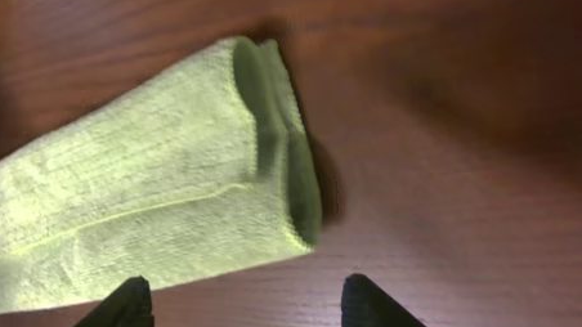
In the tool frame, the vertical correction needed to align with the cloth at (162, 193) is 0.034 m down.
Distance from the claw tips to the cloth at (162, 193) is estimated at 0.123 m.
